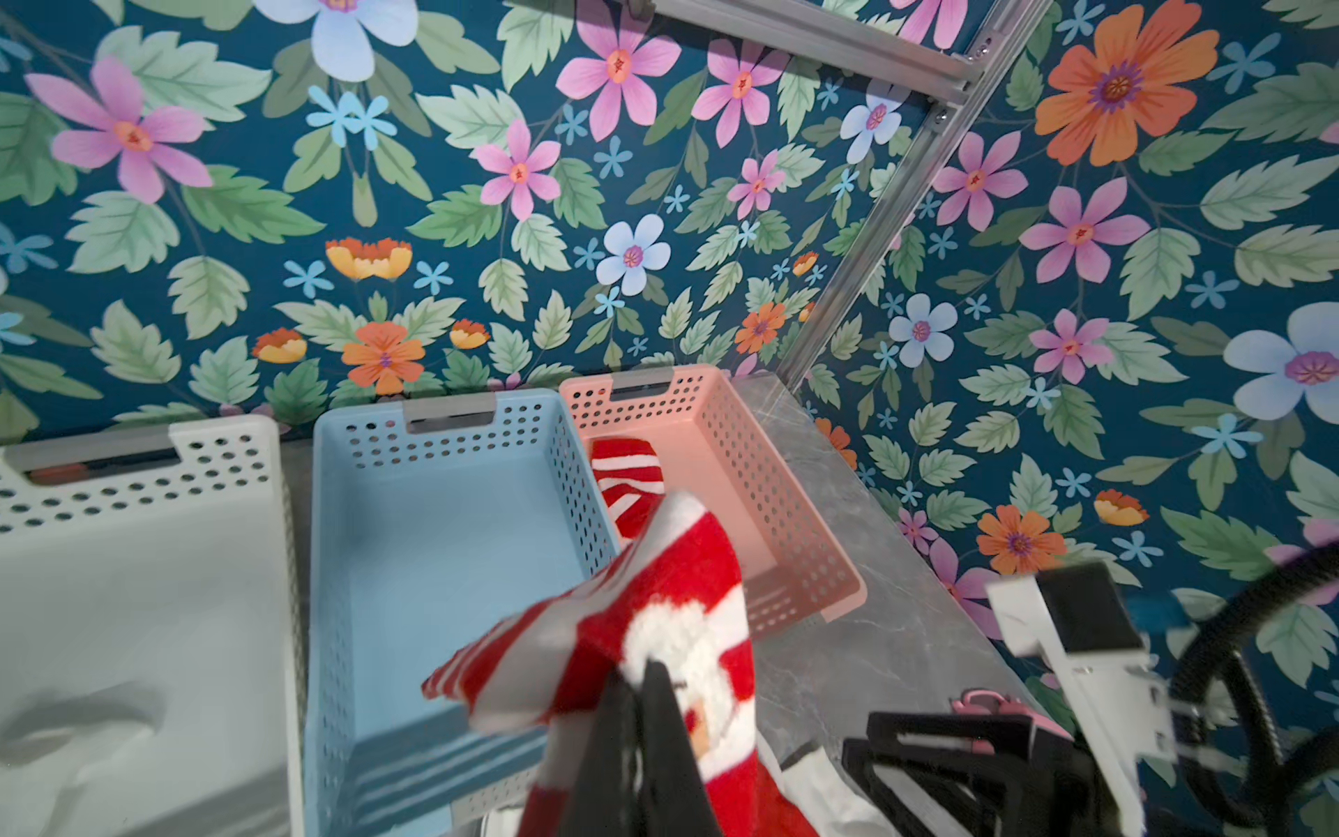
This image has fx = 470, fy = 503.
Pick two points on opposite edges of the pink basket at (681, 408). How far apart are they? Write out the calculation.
Real size ~ 30.7 cm
Edge pixels: (628, 372), (804, 618)
Size in the image = sqrt((804 - 628)**2 + (618 - 372)**2) = 302 px
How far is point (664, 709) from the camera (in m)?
0.07
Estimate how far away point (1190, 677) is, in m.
0.18
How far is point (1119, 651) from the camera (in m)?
0.19
